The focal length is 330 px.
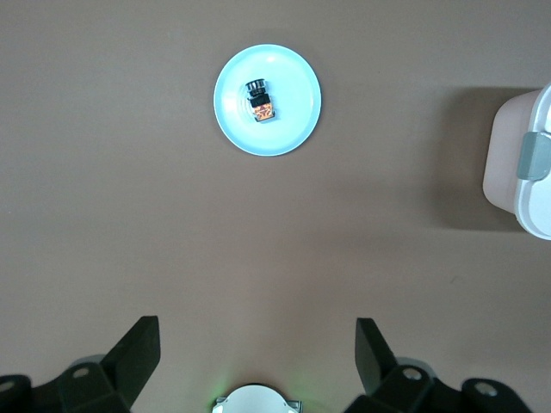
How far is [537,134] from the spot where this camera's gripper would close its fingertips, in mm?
482

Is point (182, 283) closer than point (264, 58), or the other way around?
point (264, 58)

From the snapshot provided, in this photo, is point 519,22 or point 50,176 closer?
point 519,22

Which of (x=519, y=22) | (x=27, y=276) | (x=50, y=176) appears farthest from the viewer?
(x=27, y=276)

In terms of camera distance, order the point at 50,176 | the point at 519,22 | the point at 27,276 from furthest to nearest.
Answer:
1. the point at 27,276
2. the point at 50,176
3. the point at 519,22

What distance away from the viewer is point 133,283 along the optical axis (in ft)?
2.210

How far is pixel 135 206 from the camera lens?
639 mm

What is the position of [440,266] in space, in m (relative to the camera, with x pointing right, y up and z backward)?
(0.318, -0.110, -0.652)

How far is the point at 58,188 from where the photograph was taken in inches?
25.01

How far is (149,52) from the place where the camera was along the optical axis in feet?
1.902

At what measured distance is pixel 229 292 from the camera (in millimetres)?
673

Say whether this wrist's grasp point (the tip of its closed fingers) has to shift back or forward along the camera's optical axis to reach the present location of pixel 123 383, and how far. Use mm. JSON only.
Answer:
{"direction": "back", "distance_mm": 48}

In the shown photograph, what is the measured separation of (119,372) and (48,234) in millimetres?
673

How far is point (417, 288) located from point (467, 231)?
148 mm

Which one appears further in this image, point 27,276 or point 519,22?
point 27,276

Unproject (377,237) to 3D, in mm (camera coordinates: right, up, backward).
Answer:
(191, -53, -642)

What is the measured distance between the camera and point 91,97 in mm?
598

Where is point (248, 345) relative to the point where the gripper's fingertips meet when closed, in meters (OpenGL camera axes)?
(-0.052, -0.222, -0.534)

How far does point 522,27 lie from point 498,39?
3.9 centimetres

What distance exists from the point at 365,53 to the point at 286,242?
366 millimetres

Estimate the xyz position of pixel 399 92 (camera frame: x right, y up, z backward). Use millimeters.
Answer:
(213, 207, -584)

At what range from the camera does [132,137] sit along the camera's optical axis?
2.006ft

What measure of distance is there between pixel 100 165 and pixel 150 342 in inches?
22.66

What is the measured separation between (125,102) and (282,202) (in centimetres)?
33.8

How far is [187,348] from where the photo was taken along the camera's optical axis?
703mm

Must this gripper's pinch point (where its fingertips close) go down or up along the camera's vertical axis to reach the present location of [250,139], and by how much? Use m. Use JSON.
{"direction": "up", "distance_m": 0.188}

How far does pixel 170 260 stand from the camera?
0.661 metres
